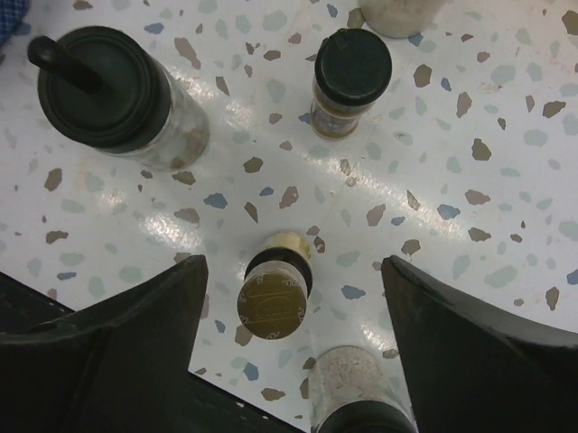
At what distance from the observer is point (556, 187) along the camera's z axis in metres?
0.290

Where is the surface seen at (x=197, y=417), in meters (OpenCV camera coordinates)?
(-0.082, 0.163, 0.293)

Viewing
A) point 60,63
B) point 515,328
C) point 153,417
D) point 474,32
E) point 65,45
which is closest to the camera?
point 515,328

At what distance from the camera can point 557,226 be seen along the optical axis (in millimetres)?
291

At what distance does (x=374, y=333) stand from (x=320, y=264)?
73 mm

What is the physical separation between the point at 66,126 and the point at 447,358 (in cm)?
20.2

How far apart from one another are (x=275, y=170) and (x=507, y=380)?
0.246 m

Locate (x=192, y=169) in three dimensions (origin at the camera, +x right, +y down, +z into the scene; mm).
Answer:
(-85, -43, 291)

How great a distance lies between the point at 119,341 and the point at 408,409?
0.287m

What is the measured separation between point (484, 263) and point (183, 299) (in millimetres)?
260

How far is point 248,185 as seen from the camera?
291 mm

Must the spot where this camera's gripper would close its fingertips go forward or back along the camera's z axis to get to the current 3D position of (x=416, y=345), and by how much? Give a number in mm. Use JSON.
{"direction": "back", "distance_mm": 43}

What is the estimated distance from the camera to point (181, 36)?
28.7cm

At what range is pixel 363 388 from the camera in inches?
8.71

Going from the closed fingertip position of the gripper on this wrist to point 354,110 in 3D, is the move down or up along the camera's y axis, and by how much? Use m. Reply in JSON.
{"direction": "up", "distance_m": 0.081}

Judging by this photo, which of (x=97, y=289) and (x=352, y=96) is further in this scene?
(x=97, y=289)

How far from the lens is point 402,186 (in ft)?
0.954

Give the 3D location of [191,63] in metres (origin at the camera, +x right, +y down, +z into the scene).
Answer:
(-0.085, -0.130, 0.288)

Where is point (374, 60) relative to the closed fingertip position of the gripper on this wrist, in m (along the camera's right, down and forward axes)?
(0.042, -0.102, 0.034)

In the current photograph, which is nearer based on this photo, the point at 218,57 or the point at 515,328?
the point at 515,328

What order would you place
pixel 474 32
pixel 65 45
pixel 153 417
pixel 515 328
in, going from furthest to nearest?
pixel 474 32
pixel 65 45
pixel 153 417
pixel 515 328

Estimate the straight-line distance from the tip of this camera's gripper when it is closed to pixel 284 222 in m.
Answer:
0.144

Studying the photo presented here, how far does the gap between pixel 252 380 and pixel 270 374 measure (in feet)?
0.052

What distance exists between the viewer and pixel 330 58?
184 millimetres

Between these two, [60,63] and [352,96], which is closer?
[60,63]

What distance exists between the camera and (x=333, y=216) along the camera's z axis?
292 mm

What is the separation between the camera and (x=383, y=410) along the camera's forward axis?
0.652ft
